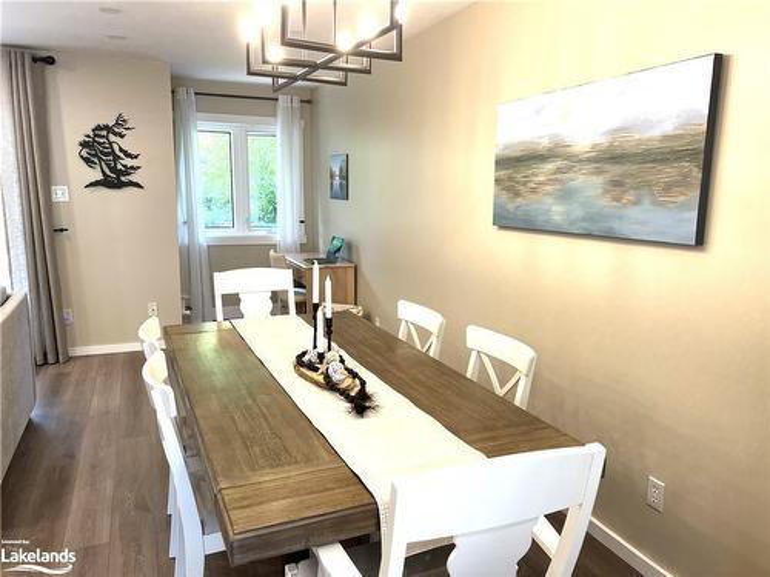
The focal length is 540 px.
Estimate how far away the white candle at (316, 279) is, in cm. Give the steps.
Edges: (316, 260), (316, 304)
Real size ≈ 16.3 cm
Size in pixels = 304 − 260 = 44 px
Depth = focal length × real size ÷ size in pixels = 540 × 16.3 ÷ 44 = 200.0 cm
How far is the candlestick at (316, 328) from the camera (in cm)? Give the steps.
Edges: (316, 302), (316, 349)
Real size ≈ 17.5 cm
Size in pixels = 349 − 302 = 47 px
Depth = focal length × real size ÷ size in pixels = 540 × 17.5 ÷ 47 = 201.1 cm
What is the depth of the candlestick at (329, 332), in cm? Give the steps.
Edges: (329, 317), (329, 351)
Real size ≈ 12.1 cm
Size in pixels = 351 − 317 = 34 px
Depth = focal length × real size ÷ size in pixels = 540 × 12.1 ÷ 34 = 192.2 cm
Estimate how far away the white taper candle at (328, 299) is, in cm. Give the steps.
Edges: (328, 275), (328, 318)
Real size ≈ 15.2 cm
Size in pixels = 318 − 275 = 43 px
Depth = focal length × real size ÷ size in pixels = 540 × 15.2 ÷ 43 = 190.9 cm
